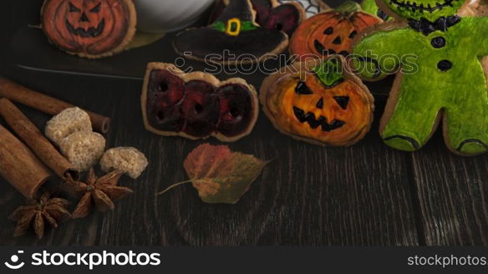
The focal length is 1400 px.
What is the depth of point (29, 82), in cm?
81.5
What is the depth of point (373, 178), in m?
0.772
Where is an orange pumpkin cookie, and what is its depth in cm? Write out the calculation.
Location: (318, 103)
Edges: (261, 88), (373, 116)
Span in pixels = √((373 − 261)² + (116 − 88)²) = 115 px
Actual span ≈ 6.3 cm
Distance from the camera = focal length × actual span ÷ span in pixels = 1400 × 6.3 ÷ 115 = 76.7 cm
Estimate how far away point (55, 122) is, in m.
0.782
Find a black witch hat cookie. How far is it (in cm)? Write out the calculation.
Location: (231, 36)
Edges: (174, 42), (285, 32)
Span in pixels = √((285 − 174)² + (42 − 32)²) = 111 px
Actual span ≈ 6.4 cm
Distance from the camera = focal length × actual span ÷ span in pixels = 1400 × 6.4 ÷ 111 = 80.7 cm
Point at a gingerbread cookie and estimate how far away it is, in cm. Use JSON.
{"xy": [437, 44], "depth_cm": 74.5}
